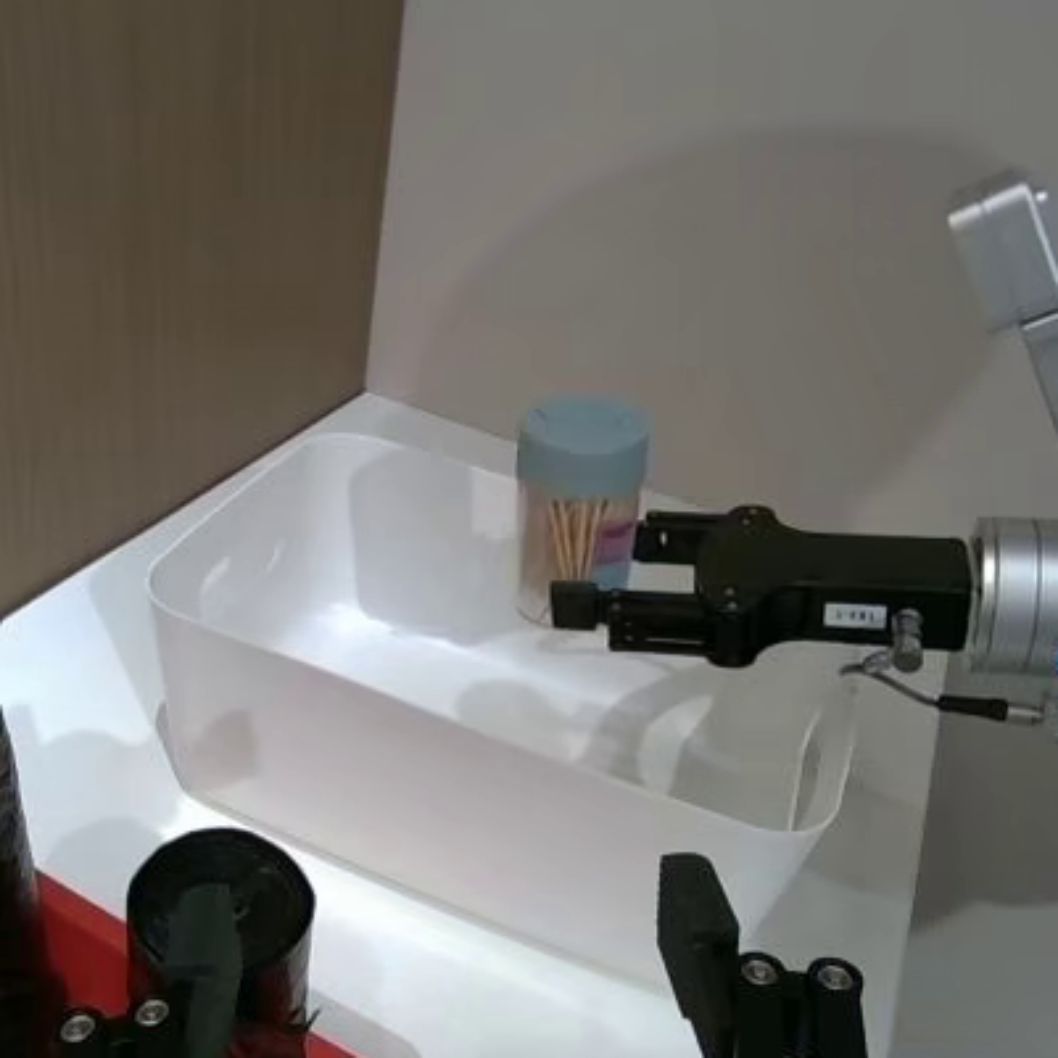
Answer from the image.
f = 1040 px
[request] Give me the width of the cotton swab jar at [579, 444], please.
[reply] 45 mm.
